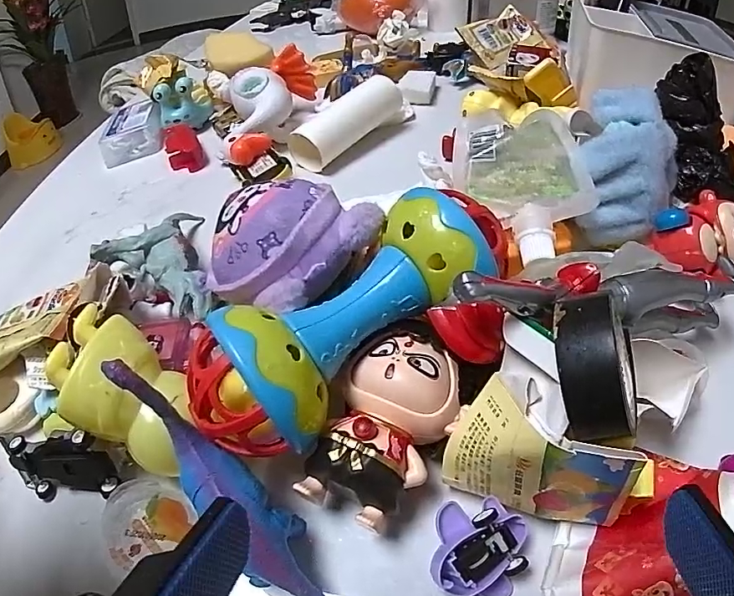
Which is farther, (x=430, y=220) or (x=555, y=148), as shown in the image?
(x=555, y=148)

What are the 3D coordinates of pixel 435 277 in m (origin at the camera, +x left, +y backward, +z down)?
(-0.027, -0.201, -0.008)

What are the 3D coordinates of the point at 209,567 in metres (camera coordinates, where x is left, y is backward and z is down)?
(0.033, -0.088, 0.051)

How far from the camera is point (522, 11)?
581 millimetres

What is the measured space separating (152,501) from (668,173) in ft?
1.097

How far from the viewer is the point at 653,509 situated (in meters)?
0.169

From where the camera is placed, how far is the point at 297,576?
169 millimetres

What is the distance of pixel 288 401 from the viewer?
0.563 ft

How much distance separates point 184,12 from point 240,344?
13.601 feet

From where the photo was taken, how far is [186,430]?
183mm

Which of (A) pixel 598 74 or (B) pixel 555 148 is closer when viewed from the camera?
(B) pixel 555 148

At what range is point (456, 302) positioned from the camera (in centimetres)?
18.7

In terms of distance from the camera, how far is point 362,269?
0.743ft

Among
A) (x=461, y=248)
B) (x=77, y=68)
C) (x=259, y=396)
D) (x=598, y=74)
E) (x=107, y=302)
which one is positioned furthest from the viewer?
(x=77, y=68)

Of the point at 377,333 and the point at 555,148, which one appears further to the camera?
the point at 555,148

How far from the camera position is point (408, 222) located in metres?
0.206

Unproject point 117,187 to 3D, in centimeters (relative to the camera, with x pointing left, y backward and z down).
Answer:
(23.5, -43.4, -10.6)

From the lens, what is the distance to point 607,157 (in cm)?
27.5

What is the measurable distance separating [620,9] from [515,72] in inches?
6.40

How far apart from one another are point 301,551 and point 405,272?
0.407 ft

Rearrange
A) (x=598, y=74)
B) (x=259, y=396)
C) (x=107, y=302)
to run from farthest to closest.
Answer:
(x=598, y=74) > (x=107, y=302) > (x=259, y=396)

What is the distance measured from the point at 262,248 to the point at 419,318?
73mm

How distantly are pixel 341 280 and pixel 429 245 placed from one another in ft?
0.151
